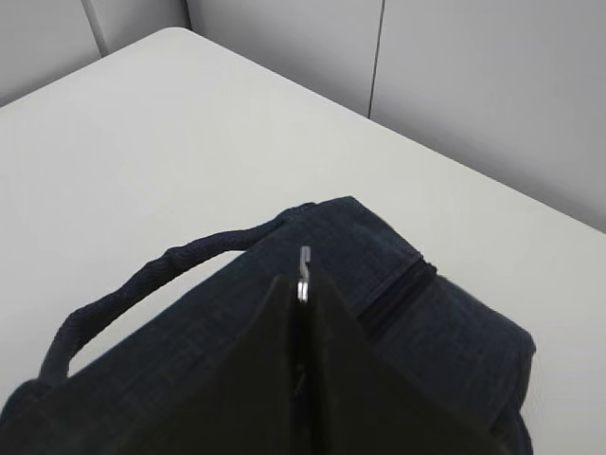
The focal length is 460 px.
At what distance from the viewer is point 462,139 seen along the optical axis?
1.786ft

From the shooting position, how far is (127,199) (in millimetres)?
471

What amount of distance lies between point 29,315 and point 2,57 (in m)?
0.353

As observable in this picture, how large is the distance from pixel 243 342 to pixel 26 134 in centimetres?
57.0

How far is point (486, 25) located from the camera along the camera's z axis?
44.7cm

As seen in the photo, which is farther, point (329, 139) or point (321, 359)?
point (329, 139)

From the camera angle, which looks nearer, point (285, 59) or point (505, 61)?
point (505, 61)

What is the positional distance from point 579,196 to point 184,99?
1.546ft

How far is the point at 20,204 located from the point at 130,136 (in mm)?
137

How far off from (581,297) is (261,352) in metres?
0.409

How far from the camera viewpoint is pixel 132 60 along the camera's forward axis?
0.665 m

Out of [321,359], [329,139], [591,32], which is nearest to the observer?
[321,359]

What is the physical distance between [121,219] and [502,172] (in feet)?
1.359

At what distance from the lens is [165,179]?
1.609 feet

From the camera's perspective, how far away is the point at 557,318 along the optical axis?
0.392m

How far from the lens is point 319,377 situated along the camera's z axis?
0.075 m

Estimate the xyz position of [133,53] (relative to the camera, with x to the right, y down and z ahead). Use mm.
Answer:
(-248, -228, 678)

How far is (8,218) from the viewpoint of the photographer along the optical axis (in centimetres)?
45.0

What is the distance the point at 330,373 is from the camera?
0.075 meters

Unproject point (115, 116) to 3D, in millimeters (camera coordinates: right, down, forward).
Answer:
(-232, -116, 572)

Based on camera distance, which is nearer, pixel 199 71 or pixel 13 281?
pixel 13 281

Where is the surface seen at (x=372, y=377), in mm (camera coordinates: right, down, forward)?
(11, 27, 74)

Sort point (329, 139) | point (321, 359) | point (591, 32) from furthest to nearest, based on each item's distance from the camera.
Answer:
point (329, 139)
point (591, 32)
point (321, 359)
